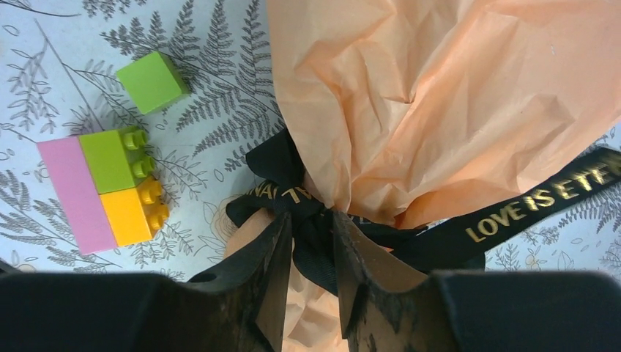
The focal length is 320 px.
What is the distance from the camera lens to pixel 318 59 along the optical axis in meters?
0.130

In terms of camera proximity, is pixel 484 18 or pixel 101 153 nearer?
pixel 484 18

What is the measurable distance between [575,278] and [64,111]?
0.767 feet

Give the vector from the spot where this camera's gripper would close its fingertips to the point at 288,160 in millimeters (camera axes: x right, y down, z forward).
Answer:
(-12, -28, 15)

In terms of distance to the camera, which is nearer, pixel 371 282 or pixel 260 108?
pixel 371 282

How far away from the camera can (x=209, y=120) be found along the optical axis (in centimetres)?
19.9

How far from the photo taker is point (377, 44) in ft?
0.426

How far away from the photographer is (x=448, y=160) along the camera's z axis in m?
0.148

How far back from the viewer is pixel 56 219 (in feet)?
0.641

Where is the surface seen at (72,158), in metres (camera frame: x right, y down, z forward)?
(-0.124, -0.011, 0.161)

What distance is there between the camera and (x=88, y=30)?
175mm

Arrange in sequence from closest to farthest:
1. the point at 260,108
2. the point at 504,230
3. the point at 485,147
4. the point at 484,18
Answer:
1. the point at 484,18
2. the point at 485,147
3. the point at 504,230
4. the point at 260,108

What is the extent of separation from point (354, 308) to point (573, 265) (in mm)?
320

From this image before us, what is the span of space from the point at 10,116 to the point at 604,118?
305 millimetres

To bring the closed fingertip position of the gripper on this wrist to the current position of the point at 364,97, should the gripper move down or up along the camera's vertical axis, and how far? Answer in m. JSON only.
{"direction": "up", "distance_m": 0.055}

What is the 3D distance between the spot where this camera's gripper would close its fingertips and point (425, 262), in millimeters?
61

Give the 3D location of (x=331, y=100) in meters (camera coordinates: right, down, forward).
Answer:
(0.008, -0.034, 0.137)

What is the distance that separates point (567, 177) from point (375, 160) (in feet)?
0.341

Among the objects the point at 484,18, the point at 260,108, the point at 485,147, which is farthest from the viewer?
the point at 260,108

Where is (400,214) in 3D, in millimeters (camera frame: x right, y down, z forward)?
(48, 19, 172)

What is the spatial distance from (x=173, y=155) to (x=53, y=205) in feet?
0.259

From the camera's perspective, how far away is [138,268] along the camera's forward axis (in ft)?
0.699

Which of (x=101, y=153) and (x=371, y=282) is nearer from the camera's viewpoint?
(x=371, y=282)

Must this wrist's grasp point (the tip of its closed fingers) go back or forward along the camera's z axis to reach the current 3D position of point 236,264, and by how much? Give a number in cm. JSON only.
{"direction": "back", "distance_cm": 6.4}

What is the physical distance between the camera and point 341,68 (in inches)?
5.31

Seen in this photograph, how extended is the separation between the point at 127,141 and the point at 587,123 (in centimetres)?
22.4

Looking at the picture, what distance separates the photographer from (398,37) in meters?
0.129
